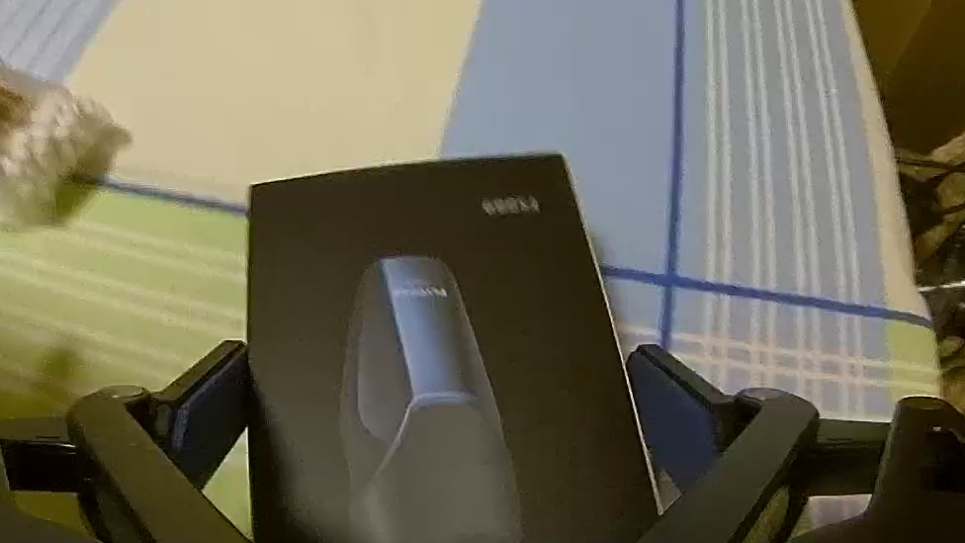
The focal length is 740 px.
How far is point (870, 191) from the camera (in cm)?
22.1
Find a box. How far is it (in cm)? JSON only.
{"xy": [445, 407], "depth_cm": 12.2}
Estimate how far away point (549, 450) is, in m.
0.118
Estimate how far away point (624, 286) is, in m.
0.204
